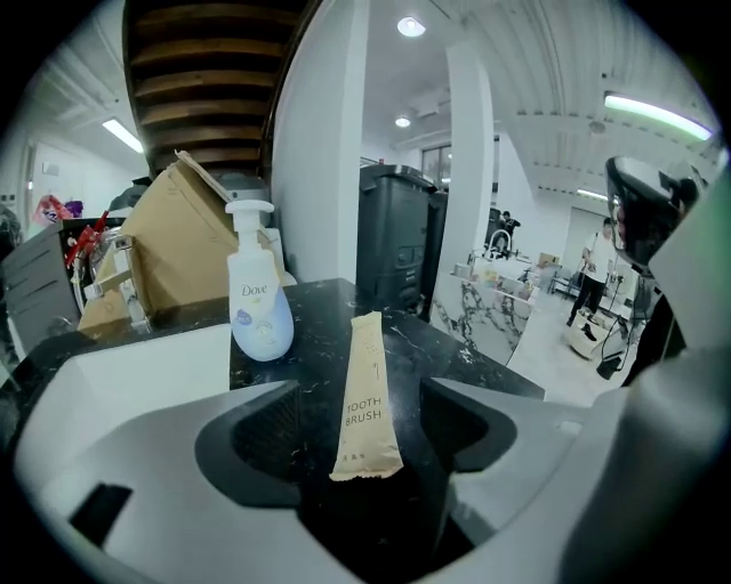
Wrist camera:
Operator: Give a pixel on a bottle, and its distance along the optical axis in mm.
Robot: 258,302, 155 millimeters
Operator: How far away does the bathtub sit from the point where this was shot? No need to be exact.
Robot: Bathtub not found.
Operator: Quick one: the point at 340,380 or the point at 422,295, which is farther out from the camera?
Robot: The point at 422,295.
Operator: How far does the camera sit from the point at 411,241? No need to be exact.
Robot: 1044 millimeters.
